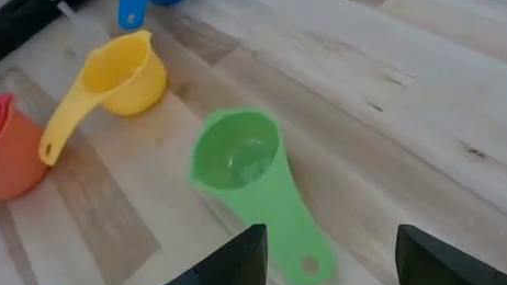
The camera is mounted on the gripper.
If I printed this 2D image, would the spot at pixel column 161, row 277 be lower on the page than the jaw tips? Yes.
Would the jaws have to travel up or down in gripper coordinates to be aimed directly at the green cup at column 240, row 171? To aim directly at the green cup at column 240, row 171, the end effector must shift, in its own frame, down.
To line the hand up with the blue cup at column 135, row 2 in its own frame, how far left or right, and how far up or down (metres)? To center the blue cup at column 135, row 2 on the tool axis, the gripper moves 0.178 meters to the left and 0.099 meters up.
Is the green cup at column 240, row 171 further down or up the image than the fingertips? The green cup at column 240, row 171 is further up in the image.
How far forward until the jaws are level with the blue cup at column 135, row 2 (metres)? 0.301 meters in the pointing direction.
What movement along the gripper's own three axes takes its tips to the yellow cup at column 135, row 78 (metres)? 0.153 meters to the left, 0.032 meters up and 0.219 meters forward in the gripper frame.
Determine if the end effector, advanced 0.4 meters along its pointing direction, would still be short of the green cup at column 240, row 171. no
